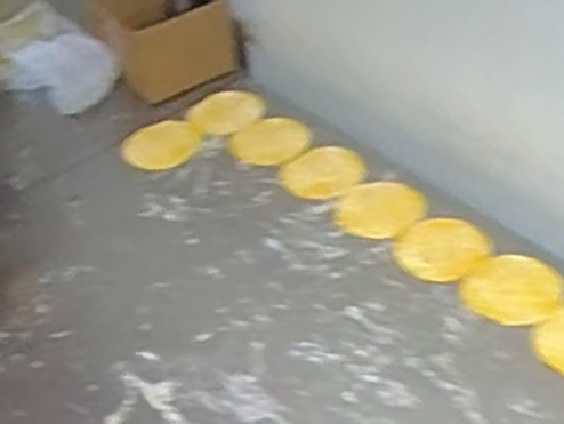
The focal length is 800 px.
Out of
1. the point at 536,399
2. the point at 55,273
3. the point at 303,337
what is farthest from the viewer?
the point at 55,273

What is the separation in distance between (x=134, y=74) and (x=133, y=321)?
328mm

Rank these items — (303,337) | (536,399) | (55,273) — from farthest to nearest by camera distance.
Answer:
(55,273) → (303,337) → (536,399)

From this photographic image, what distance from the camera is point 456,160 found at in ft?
2.736

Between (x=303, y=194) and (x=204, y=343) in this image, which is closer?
(x=204, y=343)

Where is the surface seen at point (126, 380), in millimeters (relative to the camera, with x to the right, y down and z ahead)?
(-136, 146, 696)

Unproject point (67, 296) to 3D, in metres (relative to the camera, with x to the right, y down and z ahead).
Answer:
(-0.205, 0.081, 0.774)

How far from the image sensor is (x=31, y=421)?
678 millimetres

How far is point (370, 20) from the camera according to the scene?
2.946ft

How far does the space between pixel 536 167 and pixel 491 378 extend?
0.831 feet

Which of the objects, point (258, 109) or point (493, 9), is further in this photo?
point (258, 109)

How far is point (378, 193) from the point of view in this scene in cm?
84.2

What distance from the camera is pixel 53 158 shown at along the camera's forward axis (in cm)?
97.9

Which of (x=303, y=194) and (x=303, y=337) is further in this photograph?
(x=303, y=194)

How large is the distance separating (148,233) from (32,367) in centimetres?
17.9

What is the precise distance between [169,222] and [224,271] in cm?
9.2

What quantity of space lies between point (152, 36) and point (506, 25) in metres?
0.389

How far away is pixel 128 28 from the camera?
90.5 cm

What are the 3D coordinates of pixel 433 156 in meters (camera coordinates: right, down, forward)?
(0.160, -0.059, 0.838)

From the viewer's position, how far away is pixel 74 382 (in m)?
0.700

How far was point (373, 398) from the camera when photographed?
0.660 metres

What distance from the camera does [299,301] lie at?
0.741m

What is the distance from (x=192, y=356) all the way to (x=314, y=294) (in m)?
0.126
